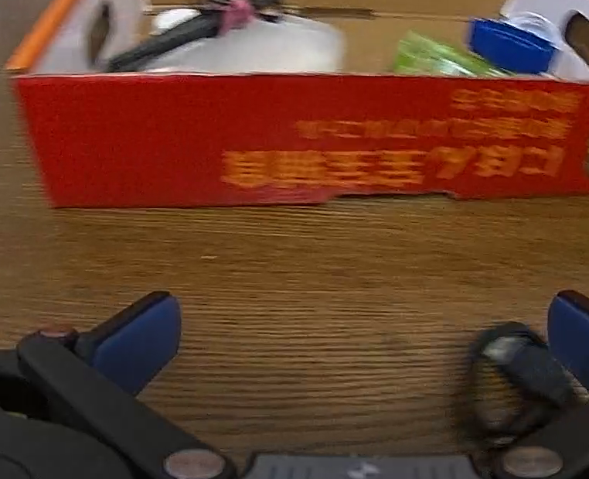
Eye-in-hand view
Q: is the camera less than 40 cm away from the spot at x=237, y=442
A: yep
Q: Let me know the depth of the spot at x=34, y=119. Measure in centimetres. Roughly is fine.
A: 22 cm
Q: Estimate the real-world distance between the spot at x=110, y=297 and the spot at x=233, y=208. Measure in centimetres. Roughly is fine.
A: 7 cm
